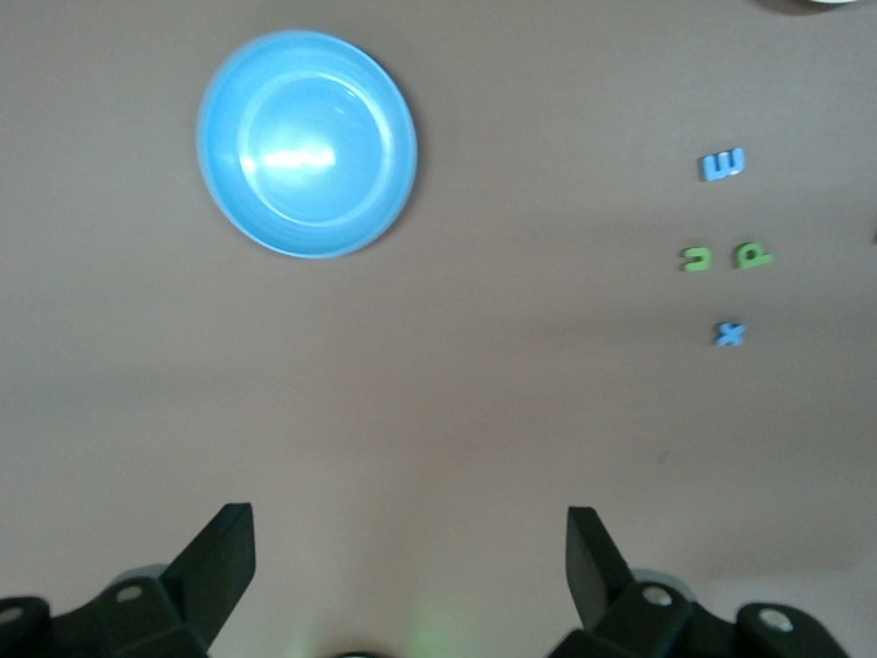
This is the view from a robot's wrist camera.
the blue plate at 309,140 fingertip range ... 439 millimetres
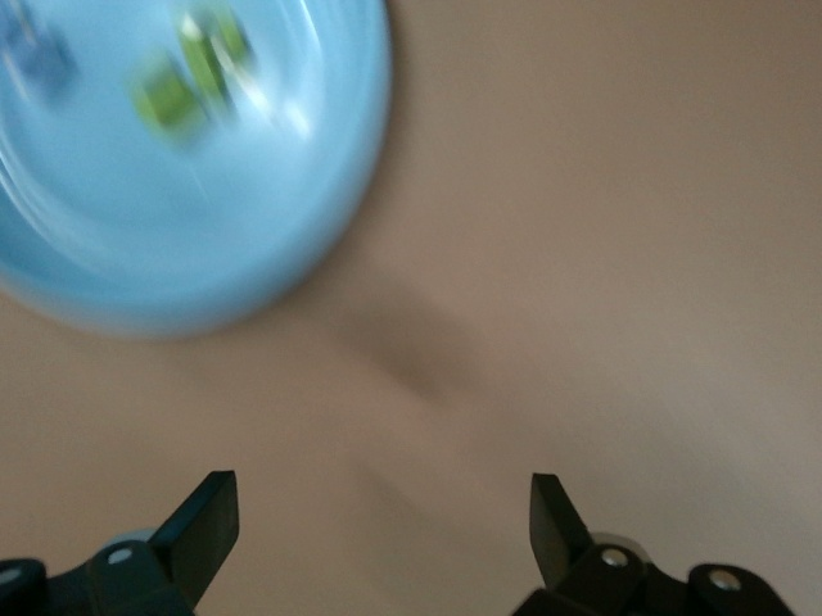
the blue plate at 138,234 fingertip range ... 150 millimetres
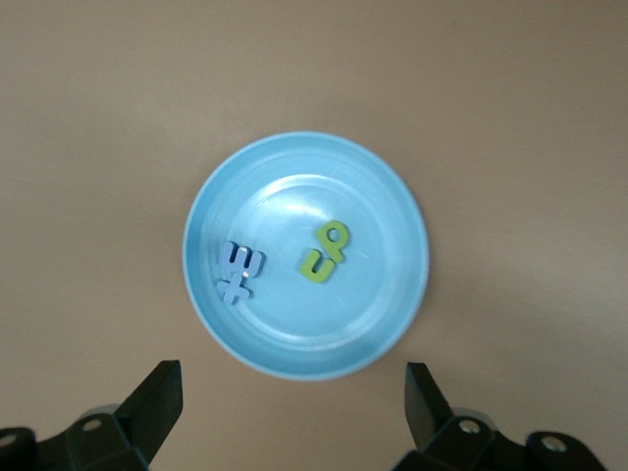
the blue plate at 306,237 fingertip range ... 174 millimetres
